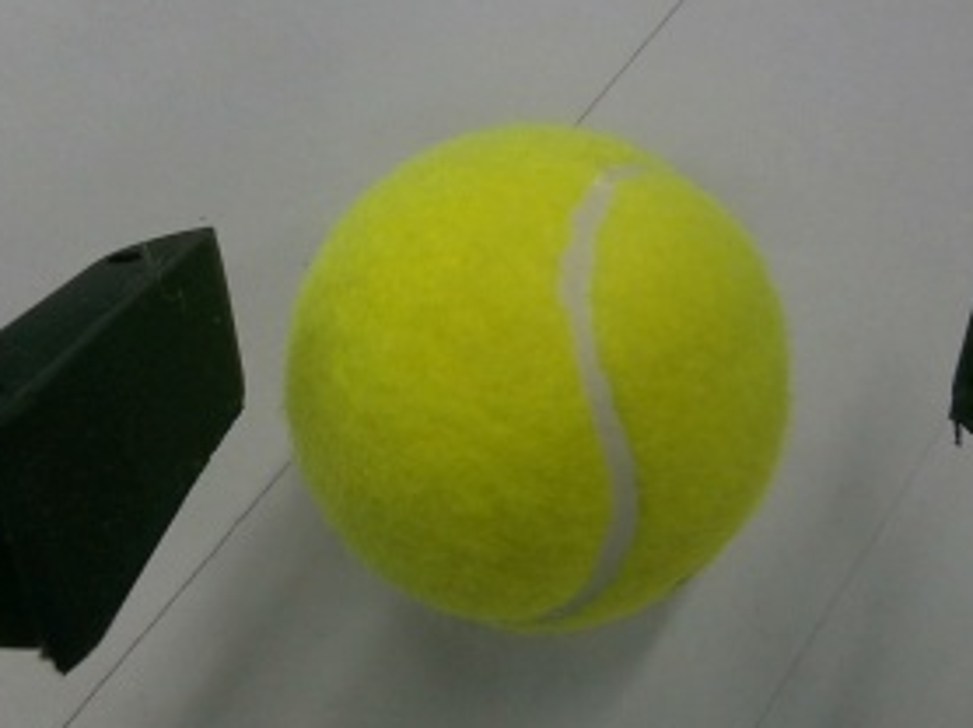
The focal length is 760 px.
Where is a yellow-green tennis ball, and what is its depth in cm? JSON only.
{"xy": [537, 365], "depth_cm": 7.3}
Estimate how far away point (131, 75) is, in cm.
13.9
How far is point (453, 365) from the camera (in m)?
0.074
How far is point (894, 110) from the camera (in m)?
0.158
